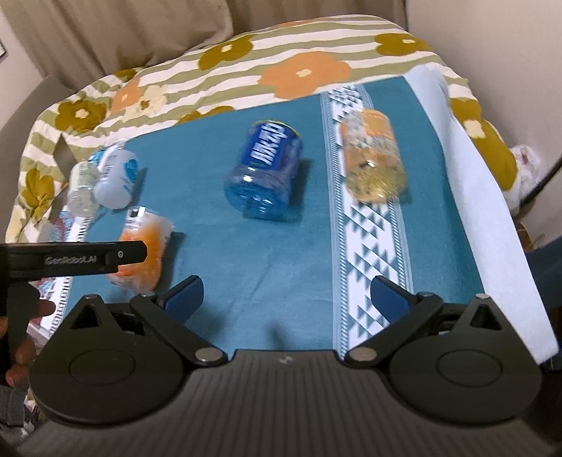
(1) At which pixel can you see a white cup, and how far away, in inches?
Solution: [118, 183], 12 in
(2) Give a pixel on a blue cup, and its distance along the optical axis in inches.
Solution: [266, 173], 9 in
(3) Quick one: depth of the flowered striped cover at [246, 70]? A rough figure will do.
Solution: 33 in
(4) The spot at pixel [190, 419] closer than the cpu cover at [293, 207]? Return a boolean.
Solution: Not in view
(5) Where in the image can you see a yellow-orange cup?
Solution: [374, 156]
